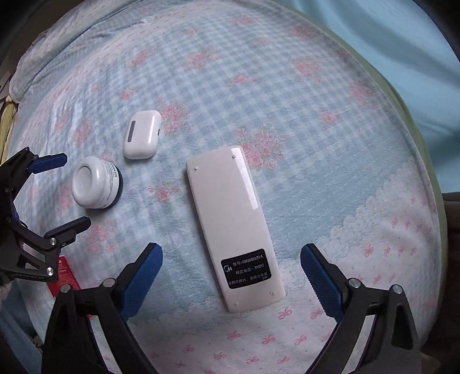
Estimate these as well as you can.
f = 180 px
Question: I'm about to grab the white remote. How wide is it (centimetres)? Use a full sentence.
Answer: In reality, the white remote is 5.4cm wide.

